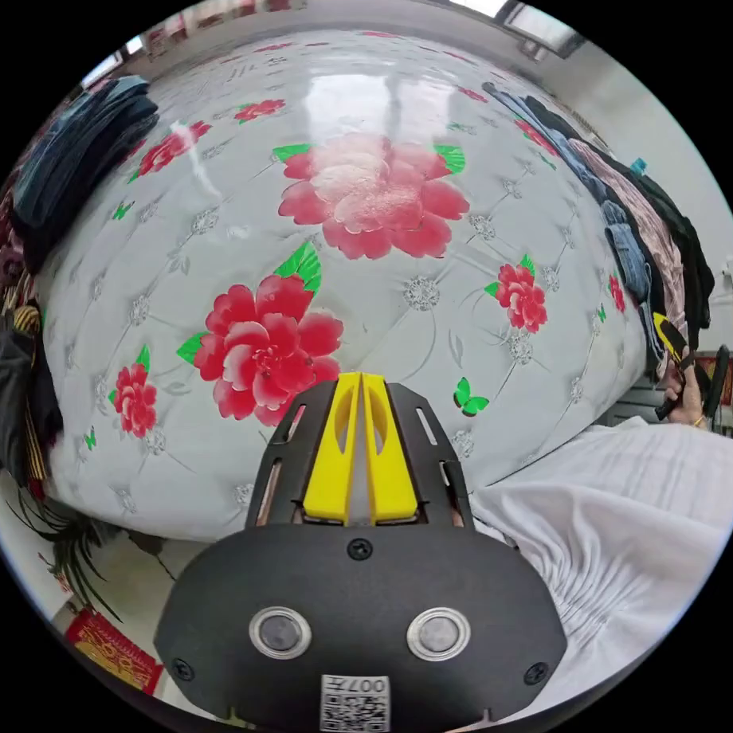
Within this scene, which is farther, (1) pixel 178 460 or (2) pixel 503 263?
(2) pixel 503 263

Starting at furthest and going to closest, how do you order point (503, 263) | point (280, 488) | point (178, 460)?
point (503, 263) → point (178, 460) → point (280, 488)

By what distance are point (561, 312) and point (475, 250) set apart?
0.139 meters

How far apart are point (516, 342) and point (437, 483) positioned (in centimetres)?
19.3

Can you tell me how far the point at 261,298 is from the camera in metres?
0.173

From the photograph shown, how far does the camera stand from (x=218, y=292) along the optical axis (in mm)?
168

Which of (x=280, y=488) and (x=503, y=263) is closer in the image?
(x=280, y=488)

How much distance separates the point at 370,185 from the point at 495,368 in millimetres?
219

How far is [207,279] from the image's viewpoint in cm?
16.5

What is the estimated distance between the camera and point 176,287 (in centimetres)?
16.0

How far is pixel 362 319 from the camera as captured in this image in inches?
7.11

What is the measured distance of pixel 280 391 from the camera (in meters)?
0.172

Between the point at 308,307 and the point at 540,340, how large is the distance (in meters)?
0.239

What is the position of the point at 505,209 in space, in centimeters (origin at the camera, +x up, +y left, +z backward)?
(19.7, -17.2, -20.7)

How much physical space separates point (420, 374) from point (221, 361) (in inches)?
6.67

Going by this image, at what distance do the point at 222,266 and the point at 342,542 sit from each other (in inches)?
8.65

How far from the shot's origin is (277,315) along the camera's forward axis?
17.4 centimetres

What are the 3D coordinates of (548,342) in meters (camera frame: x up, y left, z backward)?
(0.030, -0.205, -0.203)

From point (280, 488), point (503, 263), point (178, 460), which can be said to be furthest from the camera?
point (503, 263)

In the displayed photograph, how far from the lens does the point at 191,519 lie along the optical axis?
0.149m

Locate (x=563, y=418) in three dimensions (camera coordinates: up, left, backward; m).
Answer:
(-0.059, -0.236, -0.202)

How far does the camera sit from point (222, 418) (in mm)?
164
